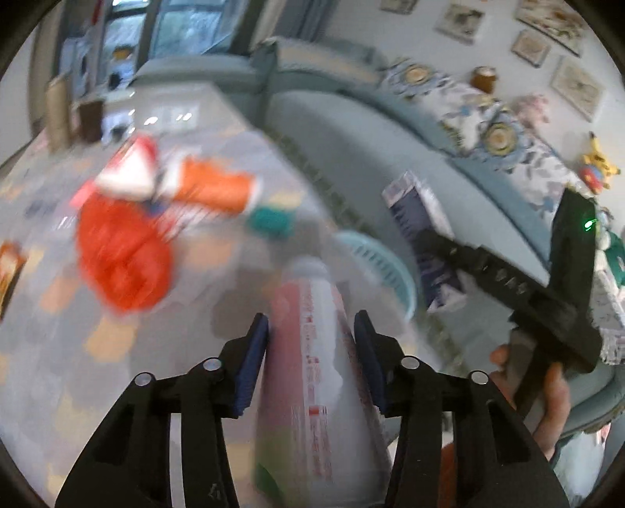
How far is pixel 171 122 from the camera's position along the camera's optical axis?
1.383ft

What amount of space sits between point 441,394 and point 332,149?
2.523 ft

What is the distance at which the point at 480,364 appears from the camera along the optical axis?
467 millimetres

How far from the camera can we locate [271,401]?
0.078 m

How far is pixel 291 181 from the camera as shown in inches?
14.75

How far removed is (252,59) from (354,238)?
1232 mm

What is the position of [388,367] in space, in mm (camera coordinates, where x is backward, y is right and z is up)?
(-77, 27, -39)

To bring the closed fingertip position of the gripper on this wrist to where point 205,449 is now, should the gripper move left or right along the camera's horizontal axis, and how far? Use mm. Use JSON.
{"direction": "left", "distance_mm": 27}

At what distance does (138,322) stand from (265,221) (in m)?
0.175

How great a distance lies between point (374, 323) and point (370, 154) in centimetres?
51.4

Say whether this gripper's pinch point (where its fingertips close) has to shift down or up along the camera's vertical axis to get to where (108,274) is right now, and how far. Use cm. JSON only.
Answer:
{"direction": "up", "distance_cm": 2.3}

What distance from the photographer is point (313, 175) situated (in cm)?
82.6

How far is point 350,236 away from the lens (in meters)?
0.561

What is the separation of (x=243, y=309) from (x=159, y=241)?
0.330ft

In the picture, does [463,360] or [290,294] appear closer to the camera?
[290,294]

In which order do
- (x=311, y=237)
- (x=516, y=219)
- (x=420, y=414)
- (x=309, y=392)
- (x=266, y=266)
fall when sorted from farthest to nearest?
(x=516, y=219), (x=311, y=237), (x=266, y=266), (x=309, y=392), (x=420, y=414)

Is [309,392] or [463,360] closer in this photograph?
[309,392]

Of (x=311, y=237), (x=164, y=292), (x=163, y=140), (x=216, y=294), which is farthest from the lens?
(x=163, y=140)

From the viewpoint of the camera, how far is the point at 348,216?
2.419 feet

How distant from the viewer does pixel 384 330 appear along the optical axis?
24.7 cm

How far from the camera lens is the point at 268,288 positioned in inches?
9.32

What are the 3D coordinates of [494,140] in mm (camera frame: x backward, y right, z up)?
(-715, 781, 509)

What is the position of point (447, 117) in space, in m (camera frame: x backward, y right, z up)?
(-0.826, 0.614, 0.644)

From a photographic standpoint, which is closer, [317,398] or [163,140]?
[317,398]

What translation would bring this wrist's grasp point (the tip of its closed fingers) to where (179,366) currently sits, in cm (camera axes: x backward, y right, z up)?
(-2.8, -10.8, -5.2)

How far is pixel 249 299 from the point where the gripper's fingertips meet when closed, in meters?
0.110

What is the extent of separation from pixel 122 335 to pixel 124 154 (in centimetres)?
19.9
